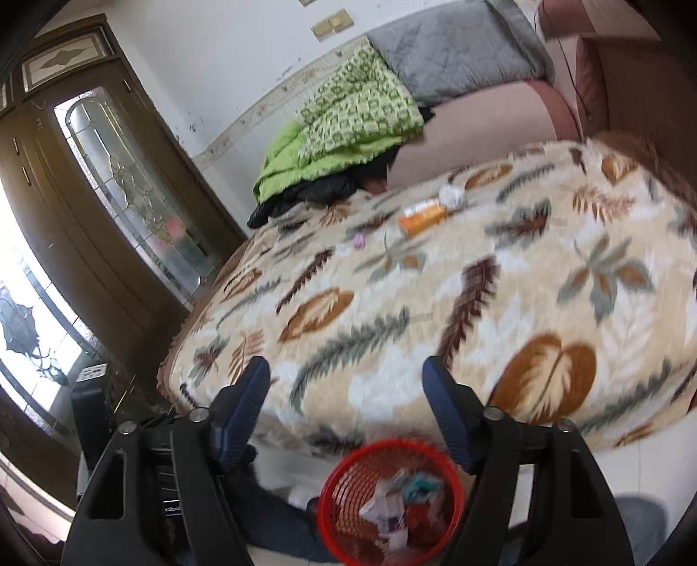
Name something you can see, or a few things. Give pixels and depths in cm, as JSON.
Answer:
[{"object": "white wad", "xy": [451, 193], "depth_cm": 50.4}, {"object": "orange box", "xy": [420, 217], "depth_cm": 53.4}]

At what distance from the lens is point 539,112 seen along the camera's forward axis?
0.52 m

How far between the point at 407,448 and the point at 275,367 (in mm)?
250

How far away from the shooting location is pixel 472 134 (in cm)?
64.8

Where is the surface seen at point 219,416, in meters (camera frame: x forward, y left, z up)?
(0.077, 0.044, -0.043)

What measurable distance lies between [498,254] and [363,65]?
889 mm

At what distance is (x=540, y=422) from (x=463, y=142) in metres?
0.77

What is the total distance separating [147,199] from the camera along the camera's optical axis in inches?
39.41

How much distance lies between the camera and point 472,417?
0.08 m

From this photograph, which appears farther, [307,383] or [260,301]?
[260,301]

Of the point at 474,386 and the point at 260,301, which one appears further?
the point at 260,301

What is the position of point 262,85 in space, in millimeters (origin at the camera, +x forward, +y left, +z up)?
(944, 402, 963)

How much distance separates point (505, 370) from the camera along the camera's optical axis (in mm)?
244

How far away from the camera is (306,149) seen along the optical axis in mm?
890

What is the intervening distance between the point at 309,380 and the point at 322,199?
663 mm

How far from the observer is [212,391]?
1.611 ft

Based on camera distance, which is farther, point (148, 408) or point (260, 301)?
point (148, 408)

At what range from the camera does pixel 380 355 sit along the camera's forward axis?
1.131 ft
